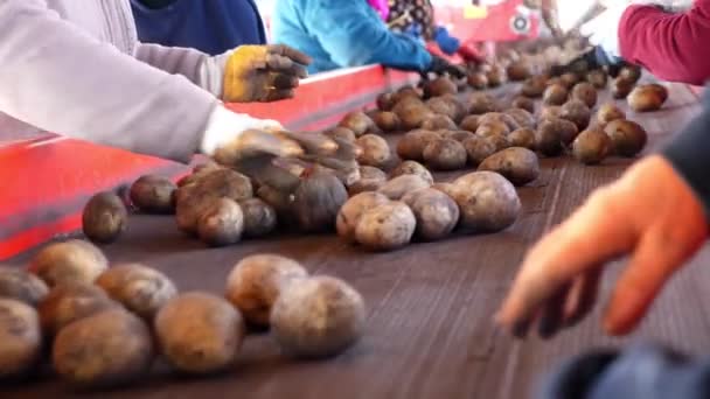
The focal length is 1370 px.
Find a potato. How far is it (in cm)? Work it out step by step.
Pixel: (104, 350)
Endpoints: (53, 359), (152, 341)
Span in pixels = sqrt((152 - 53)^2 + (359 - 341)^2) = 101 px
Physical span: about 8.5 cm
Distance = focal length * physical span / span in pixels = 1370 * 8.5 / 101 = 115.3 cm
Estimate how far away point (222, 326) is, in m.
1.18
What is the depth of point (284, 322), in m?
1.20
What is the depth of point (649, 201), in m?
0.96
